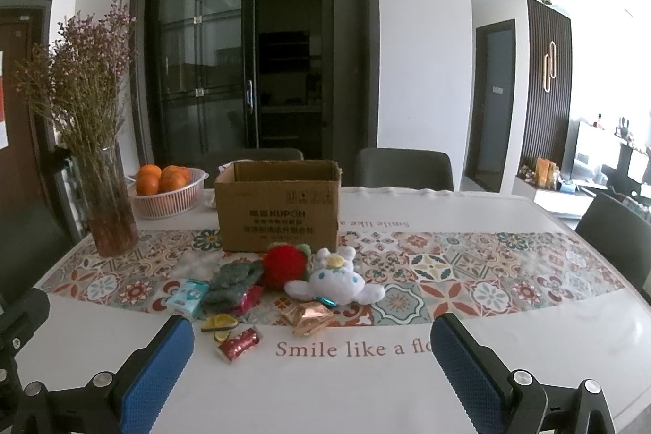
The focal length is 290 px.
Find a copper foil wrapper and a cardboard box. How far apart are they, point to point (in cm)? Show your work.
Copper foil wrapper: at (310, 317), depth ≈ 37.6 cm
Cardboard box: at (268, 202), depth ≈ 52.2 cm
Gap across the image ≈ 18.3 cm
Depth gap = 52.2 − 37.6 = 14.6 cm
Straight-line distance = √(gap across the image² + depth gap²) = √(18.3² + 14.6²) = 23.4 cm
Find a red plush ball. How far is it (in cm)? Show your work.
Position in the image: (284, 262)
Edges: (283, 287), (286, 244)
Size in pixels = √((286 − 283)² + (287 − 244)²) = 43 px
Physical size ≈ 6.9 cm
Depth = focal length × physical size / size in pixels = 290 × 6.9 / 43 = 46.5 cm
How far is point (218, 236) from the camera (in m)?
0.643
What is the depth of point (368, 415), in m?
0.276
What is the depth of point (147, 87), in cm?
155.6
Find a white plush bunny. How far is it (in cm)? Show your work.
Position in the image: (334, 279)
Edges: (332, 253), (335, 303)
Size in pixels = √((335 − 332)² + (303 − 253)²) = 50 px
Physical size ≈ 7.9 cm
Depth = focal length × physical size / size in pixels = 290 × 7.9 / 50 = 45.8 cm
